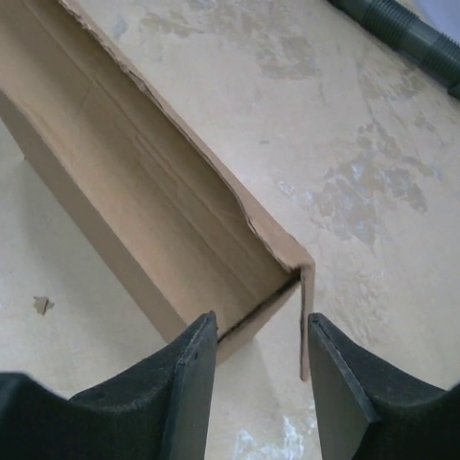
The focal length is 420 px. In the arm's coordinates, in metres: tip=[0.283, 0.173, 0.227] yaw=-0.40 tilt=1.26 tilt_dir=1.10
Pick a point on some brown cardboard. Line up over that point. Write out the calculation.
Brown cardboard: at (191, 243)
Spot straight below the gripper: (244, 329)
Error right in the picture: about -0.026 m
Error up in the picture: about 0.038 m
Picture right, in the arm's axes = (cos(yaw), sin(yaw)) = (cos(-0.40), sin(-0.40)) = (0.921, -0.389)
Picture up, in the arm's axes = (-sin(yaw), cos(yaw)) = (0.389, 0.921)
Move = error right * picture right + error up * picture up = -0.026 * (0.921, -0.389) + 0.038 * (0.389, 0.921) = (-0.009, 0.045) m
Goal = tip + move = (0.283, 0.173) + (-0.009, 0.045) = (0.274, 0.218) m
Distance to move = sqrt((-0.009)^2 + 0.045^2) = 0.046 m
Lined up already (within 0.02 m)? 0.046 >= 0.02, so no
